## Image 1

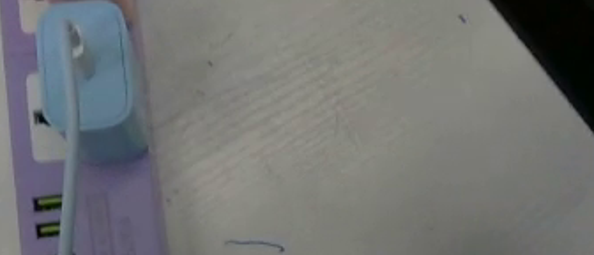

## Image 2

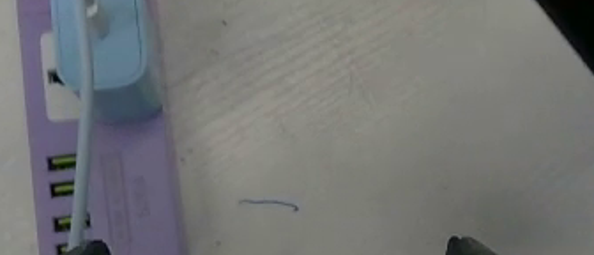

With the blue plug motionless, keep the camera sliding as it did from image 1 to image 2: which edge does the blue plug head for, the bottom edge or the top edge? The top edge.
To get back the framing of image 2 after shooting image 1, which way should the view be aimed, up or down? Down.
